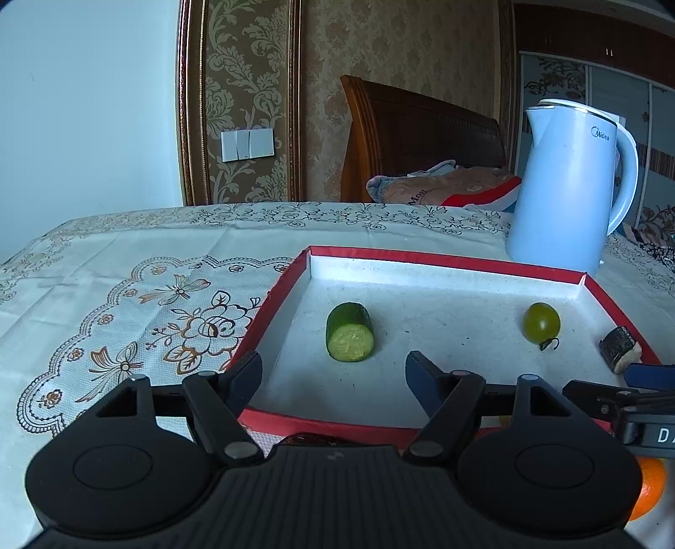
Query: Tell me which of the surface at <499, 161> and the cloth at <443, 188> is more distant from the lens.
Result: surface at <499, 161>
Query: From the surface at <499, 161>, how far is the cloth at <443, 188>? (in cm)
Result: 151.0
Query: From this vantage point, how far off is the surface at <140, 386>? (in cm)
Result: 8.2
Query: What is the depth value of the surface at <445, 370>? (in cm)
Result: 21.0
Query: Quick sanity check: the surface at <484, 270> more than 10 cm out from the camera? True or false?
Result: true
